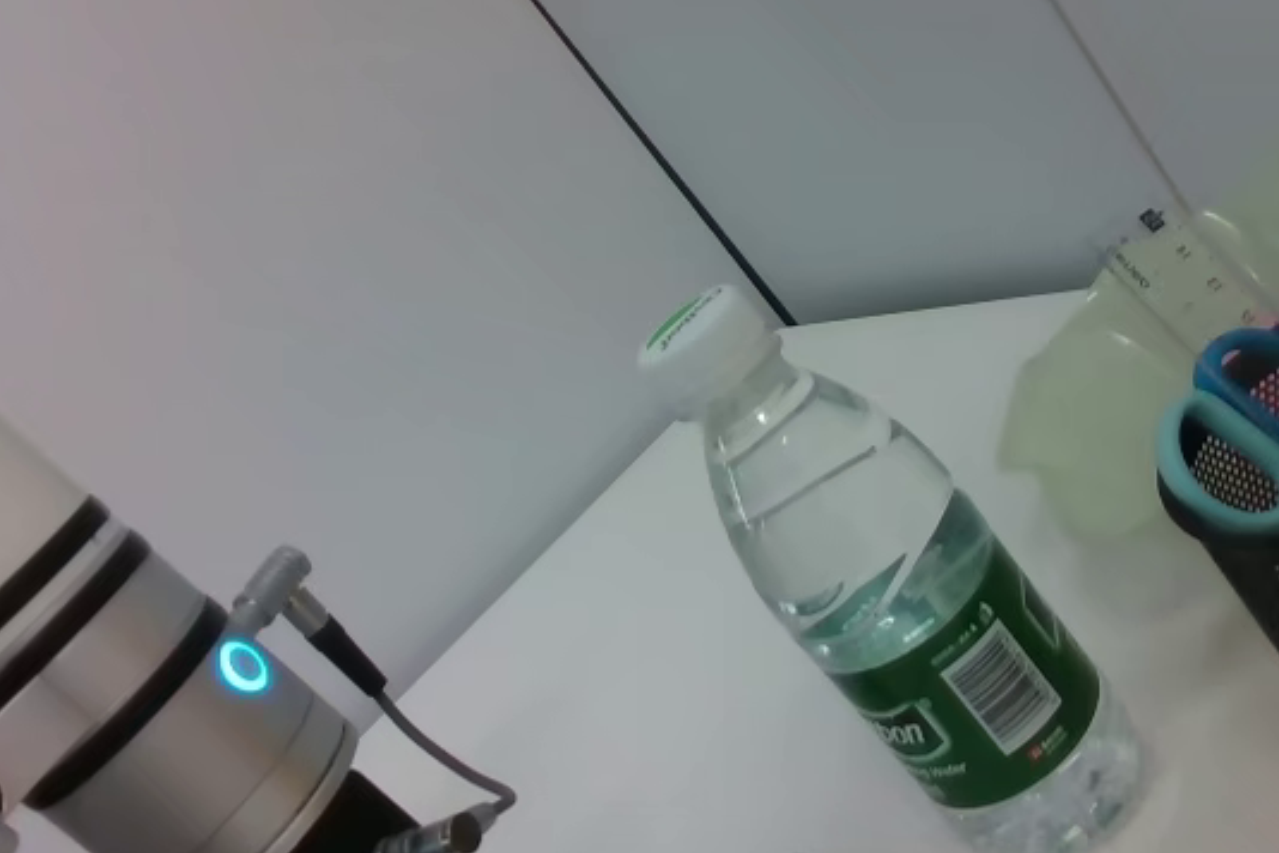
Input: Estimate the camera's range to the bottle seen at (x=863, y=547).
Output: 0.360 m
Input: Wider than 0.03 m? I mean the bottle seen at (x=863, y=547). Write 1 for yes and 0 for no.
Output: 1
